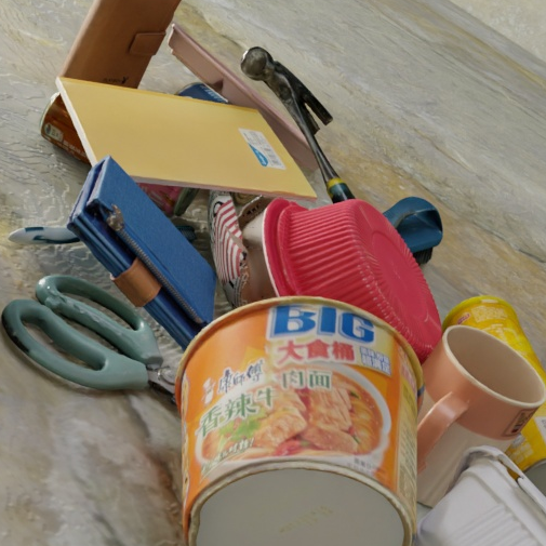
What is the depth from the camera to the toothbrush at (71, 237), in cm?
78.8
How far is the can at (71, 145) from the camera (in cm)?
88.2
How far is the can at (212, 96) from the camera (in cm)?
97.5
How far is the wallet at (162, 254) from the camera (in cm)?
73.2
